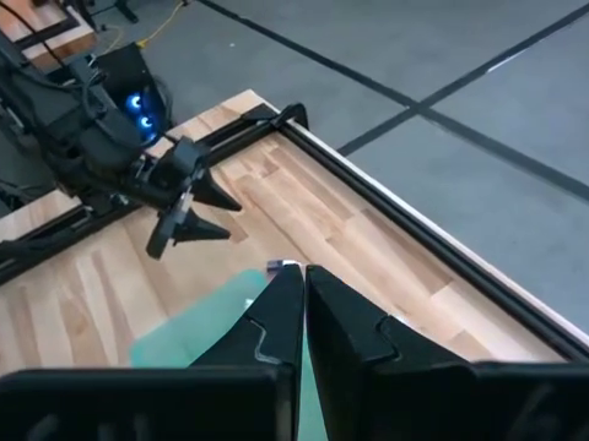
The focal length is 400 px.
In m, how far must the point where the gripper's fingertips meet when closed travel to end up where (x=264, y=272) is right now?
0.486

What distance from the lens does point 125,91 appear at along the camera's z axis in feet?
6.427

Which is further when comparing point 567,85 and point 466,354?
point 567,85

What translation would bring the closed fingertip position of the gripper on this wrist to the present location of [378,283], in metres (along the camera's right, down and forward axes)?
(0.109, 0.067, 0.439)

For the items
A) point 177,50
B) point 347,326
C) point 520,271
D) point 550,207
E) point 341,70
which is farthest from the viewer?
point 177,50

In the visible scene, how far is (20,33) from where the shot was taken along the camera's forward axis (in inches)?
57.64

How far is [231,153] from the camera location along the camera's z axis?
0.785m

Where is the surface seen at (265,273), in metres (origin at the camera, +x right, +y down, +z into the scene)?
(-0.043, 0.078, 0.587)

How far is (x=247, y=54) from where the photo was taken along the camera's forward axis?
2903 mm

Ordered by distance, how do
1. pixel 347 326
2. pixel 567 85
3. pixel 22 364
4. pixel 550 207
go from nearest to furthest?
pixel 347 326 < pixel 22 364 < pixel 550 207 < pixel 567 85

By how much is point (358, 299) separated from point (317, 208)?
57.2 cm

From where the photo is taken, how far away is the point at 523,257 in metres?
1.493

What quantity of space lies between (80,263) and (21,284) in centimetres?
10.5

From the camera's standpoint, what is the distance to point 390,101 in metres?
2.237

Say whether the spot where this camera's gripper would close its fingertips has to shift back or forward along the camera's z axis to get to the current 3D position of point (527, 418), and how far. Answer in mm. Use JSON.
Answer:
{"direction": "back", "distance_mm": 72}

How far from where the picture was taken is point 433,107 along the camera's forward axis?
2.143m

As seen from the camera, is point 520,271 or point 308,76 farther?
point 308,76

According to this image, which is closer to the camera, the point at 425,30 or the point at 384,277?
the point at 384,277

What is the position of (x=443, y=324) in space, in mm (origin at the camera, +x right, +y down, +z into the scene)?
(181, 127, 499)

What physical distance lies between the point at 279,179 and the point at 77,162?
0.340 metres

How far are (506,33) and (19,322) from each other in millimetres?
2858

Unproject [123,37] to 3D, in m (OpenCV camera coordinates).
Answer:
(-1.547, -1.658, 3.499)

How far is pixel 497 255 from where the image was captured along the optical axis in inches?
59.76

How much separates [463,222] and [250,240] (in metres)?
1.246

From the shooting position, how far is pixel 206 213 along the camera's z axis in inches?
27.25

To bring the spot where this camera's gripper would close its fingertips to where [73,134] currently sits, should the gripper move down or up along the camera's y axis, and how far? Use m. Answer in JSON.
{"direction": "up", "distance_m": 0.120}

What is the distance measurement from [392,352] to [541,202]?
6.059 ft
